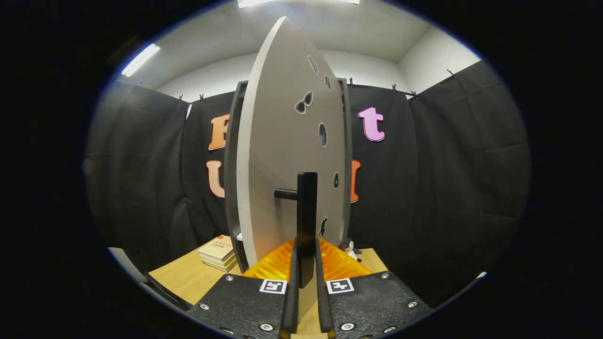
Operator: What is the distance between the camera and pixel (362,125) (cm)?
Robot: Roughly 90.5 cm
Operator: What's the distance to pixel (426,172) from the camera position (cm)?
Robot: Roughly 80.9 cm
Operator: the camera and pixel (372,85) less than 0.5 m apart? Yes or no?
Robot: No
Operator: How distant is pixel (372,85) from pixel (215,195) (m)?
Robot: Roughly 1.588 m
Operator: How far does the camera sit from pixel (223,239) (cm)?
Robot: Roughly 68.3 cm
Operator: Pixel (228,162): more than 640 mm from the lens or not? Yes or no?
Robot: No
